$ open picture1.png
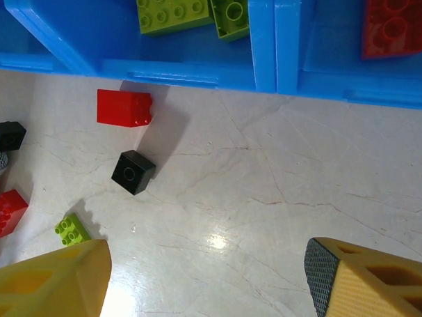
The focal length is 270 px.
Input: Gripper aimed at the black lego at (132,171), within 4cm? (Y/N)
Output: N
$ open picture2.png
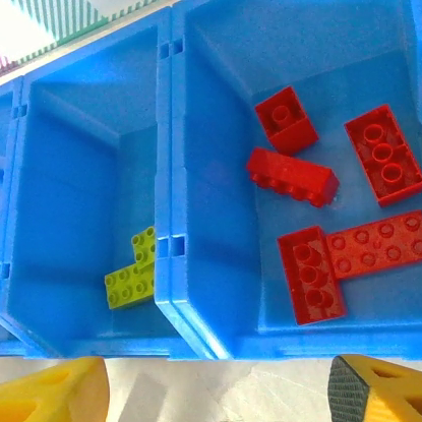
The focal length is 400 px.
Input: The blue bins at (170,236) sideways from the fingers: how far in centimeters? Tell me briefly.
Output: Estimate: 2.7cm left.
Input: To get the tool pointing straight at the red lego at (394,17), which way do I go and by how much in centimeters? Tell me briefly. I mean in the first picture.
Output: The move is 11.7cm right and 7.2cm up.
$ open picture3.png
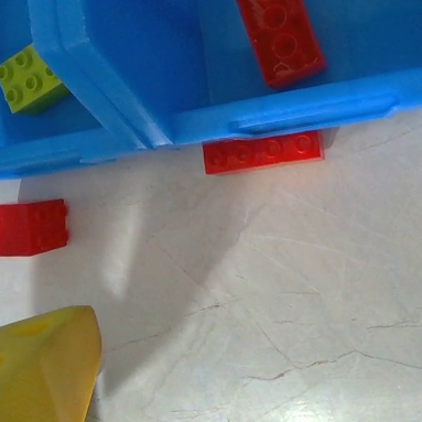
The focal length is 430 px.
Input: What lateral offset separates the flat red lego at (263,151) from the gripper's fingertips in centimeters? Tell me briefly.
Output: Close to 0.2cm left.
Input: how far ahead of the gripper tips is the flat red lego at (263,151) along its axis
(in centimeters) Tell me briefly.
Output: 13.9cm from the fingertips.
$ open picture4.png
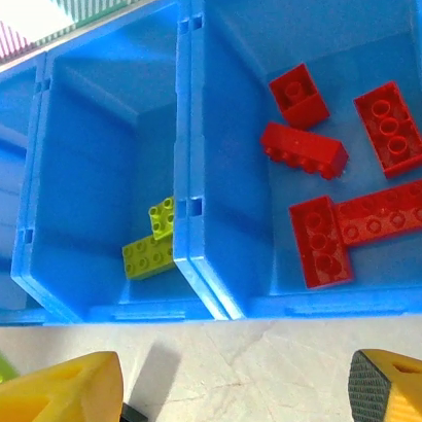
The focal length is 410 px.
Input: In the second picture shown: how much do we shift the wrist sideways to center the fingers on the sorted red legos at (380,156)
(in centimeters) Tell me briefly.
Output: About 11.5cm right.
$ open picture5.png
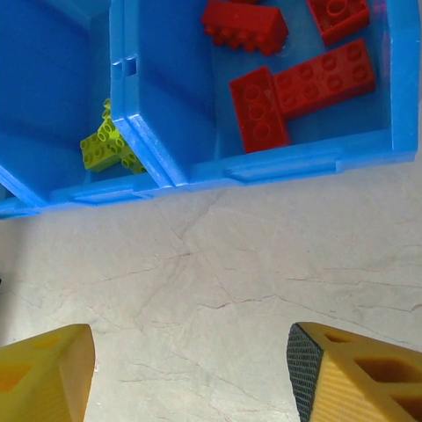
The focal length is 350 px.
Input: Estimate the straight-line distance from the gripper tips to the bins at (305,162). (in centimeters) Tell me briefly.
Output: It's 15.8cm.
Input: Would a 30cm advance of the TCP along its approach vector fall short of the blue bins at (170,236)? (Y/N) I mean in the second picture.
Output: N
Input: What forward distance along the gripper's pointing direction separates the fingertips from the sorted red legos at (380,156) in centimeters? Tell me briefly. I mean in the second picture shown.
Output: I'd say 20.6cm.
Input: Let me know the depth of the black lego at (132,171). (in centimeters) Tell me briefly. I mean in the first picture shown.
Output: The camera is 26.4cm from the black lego at (132,171).
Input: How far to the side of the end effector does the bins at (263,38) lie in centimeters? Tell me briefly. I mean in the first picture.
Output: Approximately 2.7cm right.
